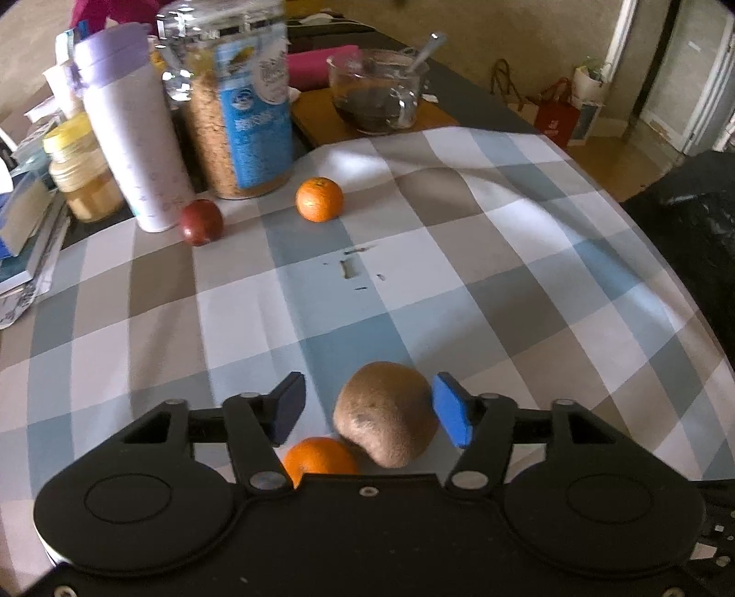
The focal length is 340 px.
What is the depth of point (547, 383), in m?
0.211
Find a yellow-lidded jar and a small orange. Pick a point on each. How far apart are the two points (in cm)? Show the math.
Yellow-lidded jar: pixel (98, 185), depth ≈ 24.7 cm
Small orange: pixel (320, 199), depth ≈ 26.2 cm
Offset in the image plane ≈ 23.5 cm
Depth offset = 26.2 − 24.7 = 1.5 cm
Straight-line distance = √(offset in the image plane² + depth offset²) = √(23.5² + 1.5²) = 23.5 cm
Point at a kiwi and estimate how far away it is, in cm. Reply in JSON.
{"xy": [384, 411], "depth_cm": 15.3}
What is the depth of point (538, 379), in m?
0.212
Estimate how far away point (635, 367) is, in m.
0.217
